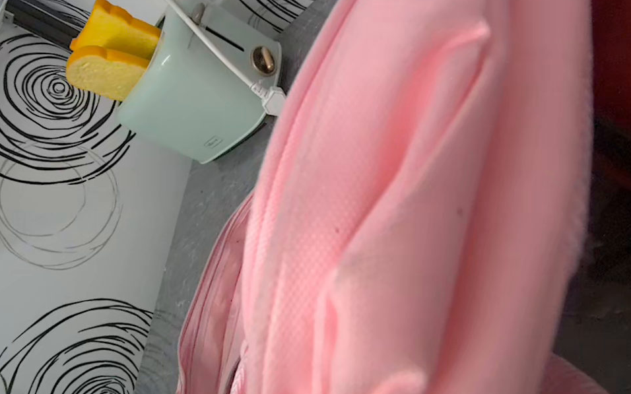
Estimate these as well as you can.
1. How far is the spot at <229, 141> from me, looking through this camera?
62.2 cm
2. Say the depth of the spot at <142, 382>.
64.6 cm
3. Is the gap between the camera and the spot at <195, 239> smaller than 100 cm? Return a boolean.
true
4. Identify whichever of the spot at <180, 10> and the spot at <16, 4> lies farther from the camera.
the spot at <16, 4>
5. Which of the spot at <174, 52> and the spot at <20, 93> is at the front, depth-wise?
the spot at <174, 52>
